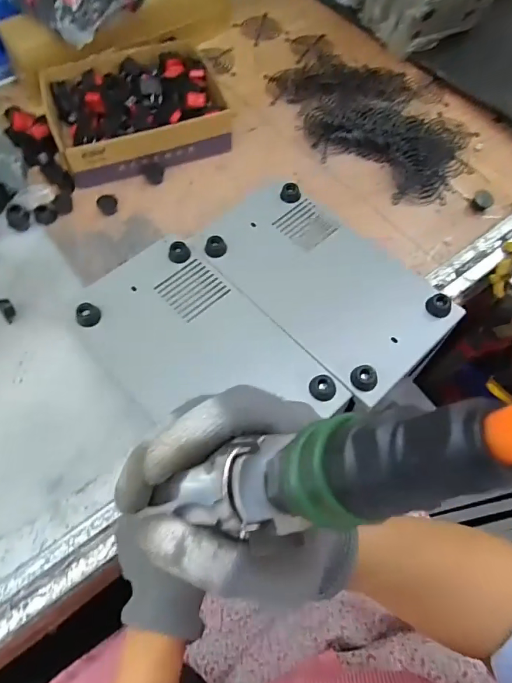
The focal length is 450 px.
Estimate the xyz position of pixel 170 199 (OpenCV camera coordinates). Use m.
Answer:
(-0.106, -0.176, 0.554)

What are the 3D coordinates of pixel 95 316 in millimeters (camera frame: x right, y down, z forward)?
(-164, -26, 457)

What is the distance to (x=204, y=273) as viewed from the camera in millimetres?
486

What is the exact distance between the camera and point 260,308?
468mm

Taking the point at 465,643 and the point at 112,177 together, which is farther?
the point at 112,177

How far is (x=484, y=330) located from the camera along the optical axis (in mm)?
678

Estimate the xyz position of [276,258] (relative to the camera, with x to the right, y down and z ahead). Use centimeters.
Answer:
(2.3, -9.3, 50.2)

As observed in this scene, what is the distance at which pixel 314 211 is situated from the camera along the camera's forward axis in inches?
20.72

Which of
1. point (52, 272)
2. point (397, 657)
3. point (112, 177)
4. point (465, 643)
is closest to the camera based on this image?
point (465, 643)

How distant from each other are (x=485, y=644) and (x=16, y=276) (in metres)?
0.535

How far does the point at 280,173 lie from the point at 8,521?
47.9cm

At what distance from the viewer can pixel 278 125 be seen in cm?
61.4

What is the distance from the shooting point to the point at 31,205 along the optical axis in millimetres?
517

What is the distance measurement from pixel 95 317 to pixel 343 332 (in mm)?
255

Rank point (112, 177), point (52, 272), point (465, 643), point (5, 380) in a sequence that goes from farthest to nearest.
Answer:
point (112, 177), point (52, 272), point (5, 380), point (465, 643)

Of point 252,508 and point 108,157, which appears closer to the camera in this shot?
point 252,508

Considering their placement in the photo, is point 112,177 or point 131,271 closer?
point 131,271

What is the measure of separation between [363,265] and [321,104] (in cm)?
27.0

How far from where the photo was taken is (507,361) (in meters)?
0.854

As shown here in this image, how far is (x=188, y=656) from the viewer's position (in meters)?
0.475

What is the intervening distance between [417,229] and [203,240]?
0.835 ft

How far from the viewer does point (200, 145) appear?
22.31 inches

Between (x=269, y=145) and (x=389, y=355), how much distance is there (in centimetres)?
33.5
